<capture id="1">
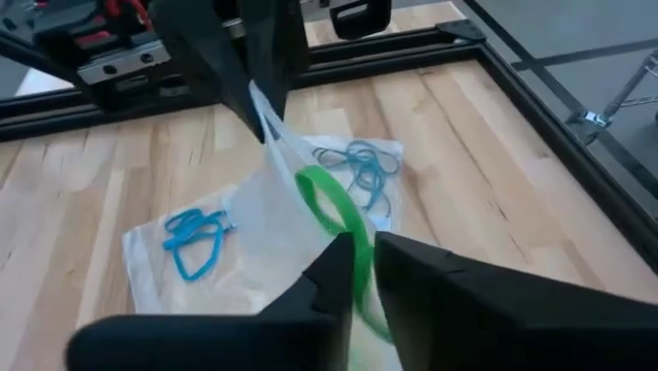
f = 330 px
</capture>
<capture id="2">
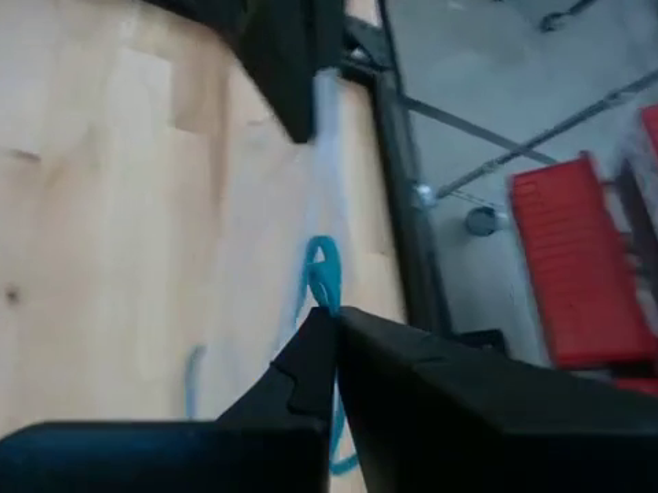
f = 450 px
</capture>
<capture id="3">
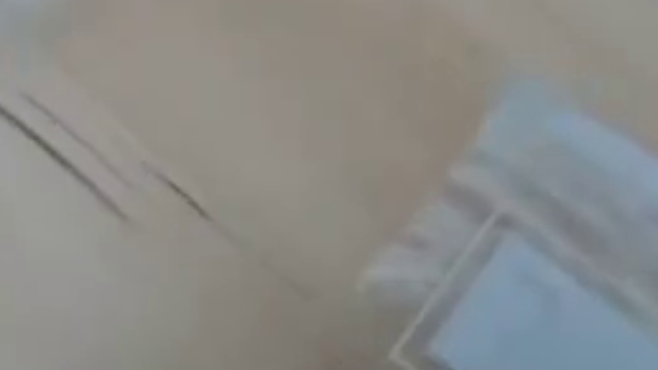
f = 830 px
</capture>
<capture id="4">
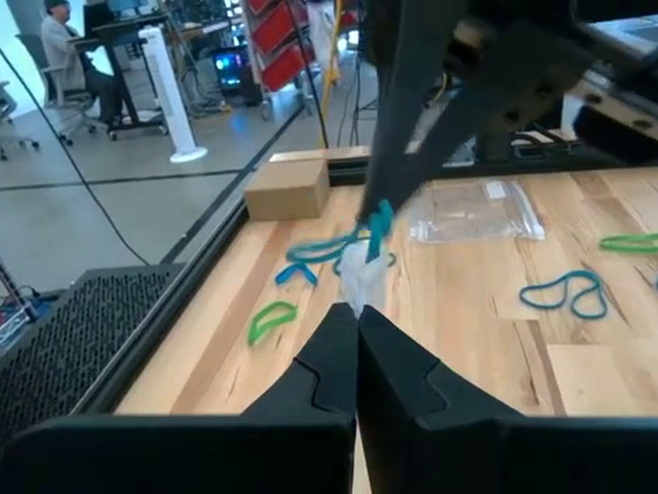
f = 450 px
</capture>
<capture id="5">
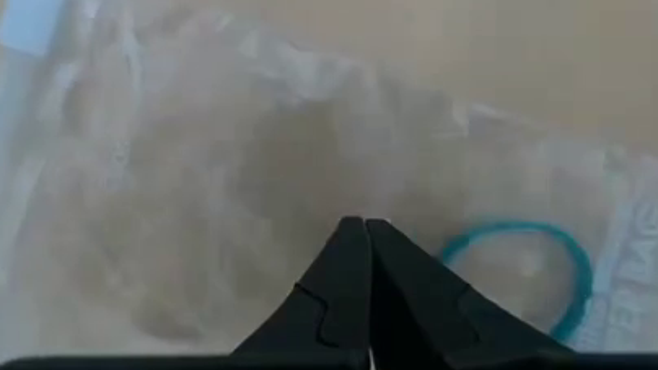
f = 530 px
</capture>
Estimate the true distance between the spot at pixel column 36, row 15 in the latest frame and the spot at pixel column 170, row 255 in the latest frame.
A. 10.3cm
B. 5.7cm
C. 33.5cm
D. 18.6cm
B
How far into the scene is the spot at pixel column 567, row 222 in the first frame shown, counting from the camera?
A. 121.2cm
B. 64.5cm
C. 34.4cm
C
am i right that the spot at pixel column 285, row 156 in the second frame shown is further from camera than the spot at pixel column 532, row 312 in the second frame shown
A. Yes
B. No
B
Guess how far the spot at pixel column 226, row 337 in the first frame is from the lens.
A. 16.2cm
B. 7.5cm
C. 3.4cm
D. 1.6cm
C
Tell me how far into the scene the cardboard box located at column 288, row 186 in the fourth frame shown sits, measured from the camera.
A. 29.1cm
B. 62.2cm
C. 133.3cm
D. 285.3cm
B
